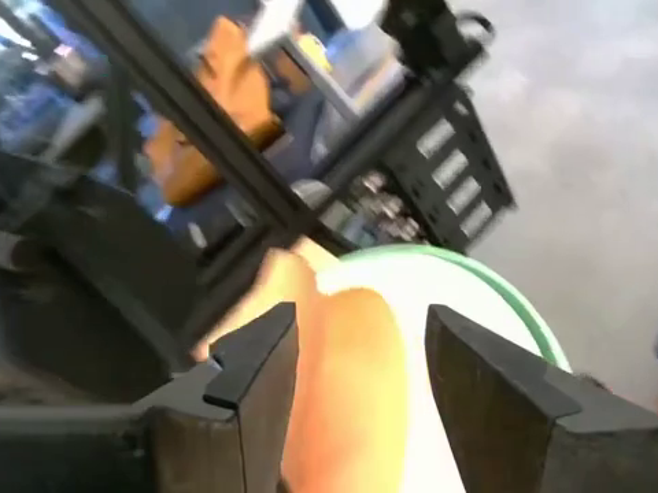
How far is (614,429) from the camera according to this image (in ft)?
0.170

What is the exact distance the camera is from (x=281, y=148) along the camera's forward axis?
104.4 centimetres

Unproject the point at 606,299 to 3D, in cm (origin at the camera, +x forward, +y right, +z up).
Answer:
(94.7, 58.0, -11.1)

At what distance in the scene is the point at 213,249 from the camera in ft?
1.664

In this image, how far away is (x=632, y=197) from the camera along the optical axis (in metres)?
1.066

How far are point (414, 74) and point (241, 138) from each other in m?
0.225

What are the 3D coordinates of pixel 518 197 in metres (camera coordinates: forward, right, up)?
(1.257, 0.526, 0.135)

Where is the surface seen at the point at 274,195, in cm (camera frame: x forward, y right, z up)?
(42.6, -5.3, 4.9)

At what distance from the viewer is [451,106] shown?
0.473 meters

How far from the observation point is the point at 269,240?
46.8 cm

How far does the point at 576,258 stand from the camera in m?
1.045

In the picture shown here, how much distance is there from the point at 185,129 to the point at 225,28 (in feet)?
2.809

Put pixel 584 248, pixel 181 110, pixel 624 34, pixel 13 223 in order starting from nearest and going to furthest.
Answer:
pixel 13 223, pixel 181 110, pixel 584 248, pixel 624 34

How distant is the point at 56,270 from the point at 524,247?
3.862ft

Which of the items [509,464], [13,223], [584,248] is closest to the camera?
[509,464]

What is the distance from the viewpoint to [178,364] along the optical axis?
0.124 m

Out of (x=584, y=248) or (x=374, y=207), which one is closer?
(x=374, y=207)

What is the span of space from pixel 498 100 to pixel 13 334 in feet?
5.687

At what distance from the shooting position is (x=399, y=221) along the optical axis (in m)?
0.512

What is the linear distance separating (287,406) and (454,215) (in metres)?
0.462

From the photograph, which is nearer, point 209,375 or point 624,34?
point 209,375

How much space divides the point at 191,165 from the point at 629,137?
1.120 m

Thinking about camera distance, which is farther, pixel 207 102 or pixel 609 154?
pixel 609 154
